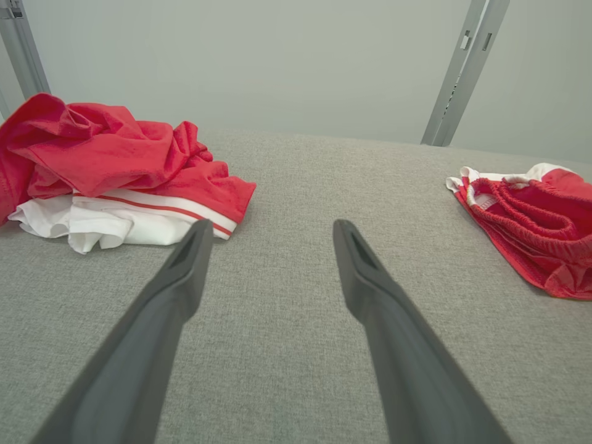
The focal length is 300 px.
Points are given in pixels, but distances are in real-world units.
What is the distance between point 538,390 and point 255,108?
722 millimetres

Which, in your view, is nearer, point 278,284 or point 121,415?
point 121,415

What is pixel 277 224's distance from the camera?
10.91 inches

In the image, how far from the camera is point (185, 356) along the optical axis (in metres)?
0.183

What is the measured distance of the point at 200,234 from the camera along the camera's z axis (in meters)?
0.091

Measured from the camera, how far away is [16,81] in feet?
2.048

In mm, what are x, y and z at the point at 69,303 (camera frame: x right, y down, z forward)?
(-161, 58, 198)

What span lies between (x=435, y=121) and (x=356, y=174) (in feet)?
1.774

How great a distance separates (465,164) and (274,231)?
0.995 ft

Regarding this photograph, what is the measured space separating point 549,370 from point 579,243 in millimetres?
90

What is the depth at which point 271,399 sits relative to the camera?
0.571 feet

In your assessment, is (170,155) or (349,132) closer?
(170,155)

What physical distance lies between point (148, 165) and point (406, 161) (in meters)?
0.319

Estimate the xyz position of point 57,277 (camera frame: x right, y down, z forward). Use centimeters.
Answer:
(-18.4, 4.3, 21.3)

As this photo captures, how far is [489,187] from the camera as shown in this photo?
0.990ft

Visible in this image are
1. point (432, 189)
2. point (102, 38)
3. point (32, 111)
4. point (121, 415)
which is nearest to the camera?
point (121, 415)

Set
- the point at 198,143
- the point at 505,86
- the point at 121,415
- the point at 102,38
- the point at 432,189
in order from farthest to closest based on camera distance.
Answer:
1. the point at 505,86
2. the point at 102,38
3. the point at 432,189
4. the point at 198,143
5. the point at 121,415

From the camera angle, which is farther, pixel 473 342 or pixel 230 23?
pixel 230 23

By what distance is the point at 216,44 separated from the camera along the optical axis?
2.158 feet

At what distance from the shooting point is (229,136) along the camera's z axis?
430 millimetres

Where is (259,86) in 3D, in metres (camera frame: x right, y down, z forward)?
(-0.087, -0.330, 0.716)

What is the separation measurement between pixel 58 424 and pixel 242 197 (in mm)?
216

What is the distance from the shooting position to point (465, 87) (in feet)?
2.409
